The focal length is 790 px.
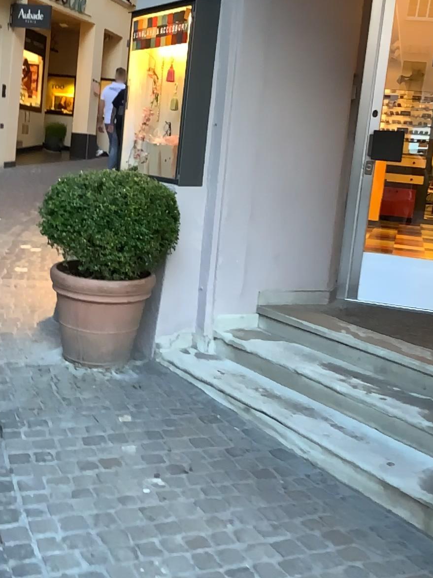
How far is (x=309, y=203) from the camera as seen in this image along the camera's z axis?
180 inches

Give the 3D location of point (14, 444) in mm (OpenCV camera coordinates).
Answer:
(-786, 602, 3056)

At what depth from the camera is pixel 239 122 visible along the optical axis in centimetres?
412

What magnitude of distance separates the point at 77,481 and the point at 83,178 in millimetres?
1679

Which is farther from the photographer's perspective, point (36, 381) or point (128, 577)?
point (36, 381)

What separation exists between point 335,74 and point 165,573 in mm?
3109

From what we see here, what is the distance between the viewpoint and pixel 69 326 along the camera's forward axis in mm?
4036

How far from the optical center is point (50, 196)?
12.9 ft

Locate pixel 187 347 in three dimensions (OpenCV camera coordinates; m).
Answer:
(-0.16, 0.31, 4.24)

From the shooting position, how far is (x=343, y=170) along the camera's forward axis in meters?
4.71

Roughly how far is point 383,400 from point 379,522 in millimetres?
709

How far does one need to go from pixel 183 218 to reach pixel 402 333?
1.27 meters

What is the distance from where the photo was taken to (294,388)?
145 inches

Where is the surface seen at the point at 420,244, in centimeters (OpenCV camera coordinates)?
(125, -28, 495)

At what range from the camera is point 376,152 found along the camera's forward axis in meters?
4.84

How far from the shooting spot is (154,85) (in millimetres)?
4425

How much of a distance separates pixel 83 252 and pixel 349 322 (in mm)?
1478

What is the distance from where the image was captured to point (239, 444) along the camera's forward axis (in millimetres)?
3349

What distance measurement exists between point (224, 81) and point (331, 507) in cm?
221
